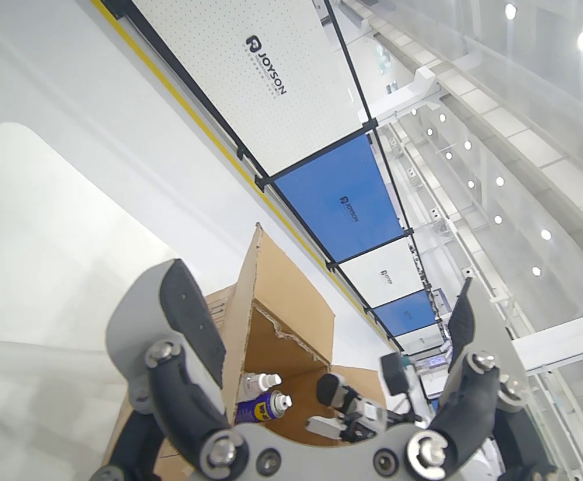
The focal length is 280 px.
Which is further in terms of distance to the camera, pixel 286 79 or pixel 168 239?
pixel 286 79

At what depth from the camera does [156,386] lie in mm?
76

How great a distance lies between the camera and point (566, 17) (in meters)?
3.659

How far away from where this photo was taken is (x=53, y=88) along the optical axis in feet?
4.152

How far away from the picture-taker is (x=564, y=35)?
3.808m

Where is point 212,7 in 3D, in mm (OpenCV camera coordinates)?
(-488, -1434, 1832)

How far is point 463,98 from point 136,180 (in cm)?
719.2

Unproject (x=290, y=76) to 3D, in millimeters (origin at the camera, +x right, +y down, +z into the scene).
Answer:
(-7, -1151, 2052)

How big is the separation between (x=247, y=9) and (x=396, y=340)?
15.951 ft

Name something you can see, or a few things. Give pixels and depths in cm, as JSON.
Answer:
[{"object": "box", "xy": [275, 332], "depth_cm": 46.9}]

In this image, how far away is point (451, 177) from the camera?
7318 millimetres

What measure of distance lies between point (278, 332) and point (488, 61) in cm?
772.9

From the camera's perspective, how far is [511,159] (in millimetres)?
5489

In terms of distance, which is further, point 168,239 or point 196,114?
point 196,114

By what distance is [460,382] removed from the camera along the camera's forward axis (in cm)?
7.1

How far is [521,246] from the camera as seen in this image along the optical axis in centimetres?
578.9

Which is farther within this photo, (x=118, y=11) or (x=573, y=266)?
(x=573, y=266)

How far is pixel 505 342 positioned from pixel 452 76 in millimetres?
8312
